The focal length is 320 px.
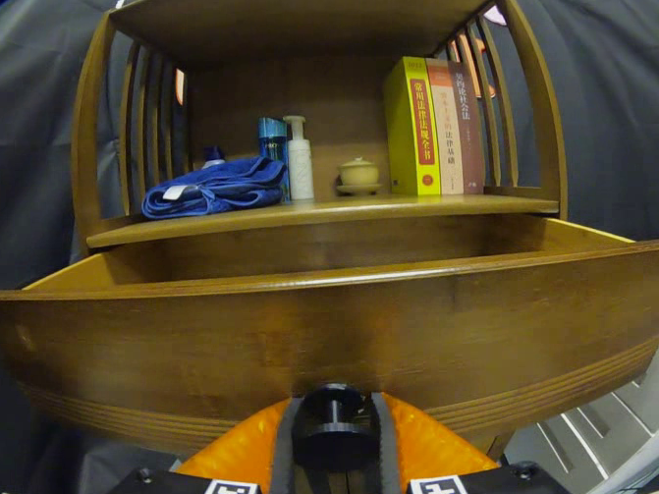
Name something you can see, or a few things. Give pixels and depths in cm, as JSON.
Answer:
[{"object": "folded blue cloth", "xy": [213, 188], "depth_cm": 39.1}, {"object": "white pump bottle", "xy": [297, 159], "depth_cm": 59.8}, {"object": "small lidded cup", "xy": [358, 173], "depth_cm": 57.2}, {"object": "wooden cabinet", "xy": [318, 100], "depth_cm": 61.9}, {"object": "drawer", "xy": [329, 335], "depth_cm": 14.9}]

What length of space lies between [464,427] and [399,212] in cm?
22.2

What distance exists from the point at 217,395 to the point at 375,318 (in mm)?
101

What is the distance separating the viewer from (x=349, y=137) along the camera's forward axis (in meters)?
0.635

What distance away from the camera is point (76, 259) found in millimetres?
730

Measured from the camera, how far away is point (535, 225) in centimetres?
31.5

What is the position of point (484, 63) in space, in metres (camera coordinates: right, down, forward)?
(0.262, -0.372, 0.420)

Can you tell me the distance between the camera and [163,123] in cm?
50.0

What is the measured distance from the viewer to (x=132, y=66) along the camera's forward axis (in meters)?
0.358

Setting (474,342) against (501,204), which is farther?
(501,204)

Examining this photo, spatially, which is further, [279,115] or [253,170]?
[279,115]

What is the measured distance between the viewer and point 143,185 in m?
0.441

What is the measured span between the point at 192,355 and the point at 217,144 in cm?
60.3

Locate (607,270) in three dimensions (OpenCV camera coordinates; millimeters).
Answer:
(176, 13, 147)

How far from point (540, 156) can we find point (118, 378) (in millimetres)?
471

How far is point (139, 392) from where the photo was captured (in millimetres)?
154

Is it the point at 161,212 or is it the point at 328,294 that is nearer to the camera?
the point at 328,294

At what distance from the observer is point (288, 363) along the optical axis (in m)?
0.151
